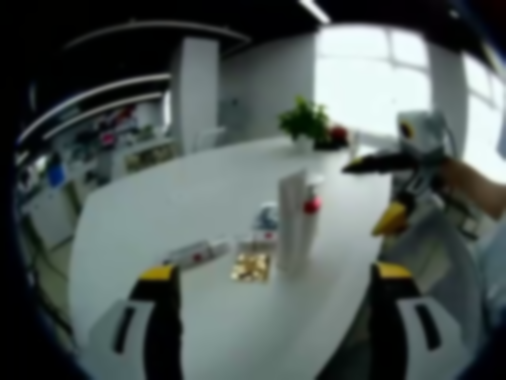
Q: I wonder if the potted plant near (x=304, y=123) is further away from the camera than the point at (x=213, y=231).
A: Yes.
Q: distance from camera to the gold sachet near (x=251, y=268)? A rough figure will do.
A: 0.28 m.
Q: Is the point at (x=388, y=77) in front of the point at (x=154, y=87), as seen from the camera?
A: Yes.
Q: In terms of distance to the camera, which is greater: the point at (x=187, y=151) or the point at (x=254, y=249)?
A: The point at (x=187, y=151).
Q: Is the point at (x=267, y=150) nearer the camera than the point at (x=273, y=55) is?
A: Yes.
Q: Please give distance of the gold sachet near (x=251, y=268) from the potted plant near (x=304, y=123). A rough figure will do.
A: 0.92 m.
